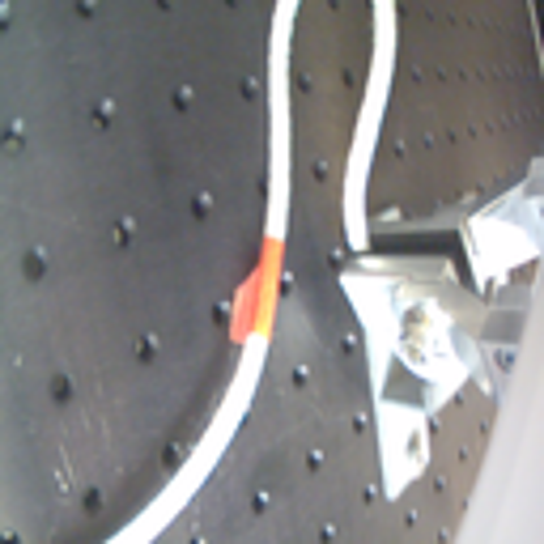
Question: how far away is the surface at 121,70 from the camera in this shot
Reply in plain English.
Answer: It's 11.5 cm away.

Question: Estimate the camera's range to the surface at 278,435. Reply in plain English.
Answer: It's about 14.5 cm away.

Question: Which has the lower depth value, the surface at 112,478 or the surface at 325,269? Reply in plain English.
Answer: It's the surface at 112,478.

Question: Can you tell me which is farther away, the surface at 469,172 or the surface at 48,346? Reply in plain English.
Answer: The surface at 469,172.

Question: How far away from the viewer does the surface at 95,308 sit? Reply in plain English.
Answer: Close to 11.1 cm.

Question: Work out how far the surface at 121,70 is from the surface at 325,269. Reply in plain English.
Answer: I'd say 8.5 cm.

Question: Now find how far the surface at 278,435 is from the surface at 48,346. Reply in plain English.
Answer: roughly 7.6 cm

